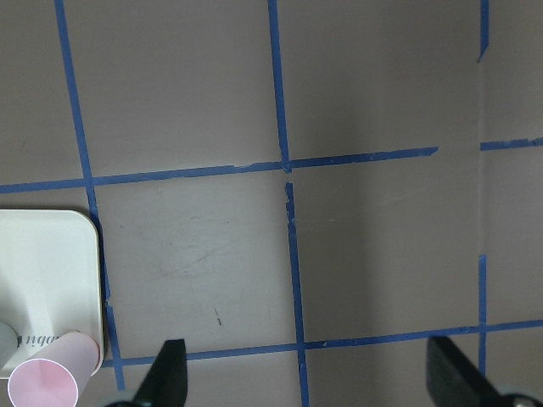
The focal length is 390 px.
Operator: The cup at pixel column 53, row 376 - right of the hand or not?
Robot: no
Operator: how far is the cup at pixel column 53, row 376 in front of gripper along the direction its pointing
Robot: Approx. 271 millimeters.
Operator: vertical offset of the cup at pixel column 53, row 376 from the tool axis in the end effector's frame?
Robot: 172 millimeters down.
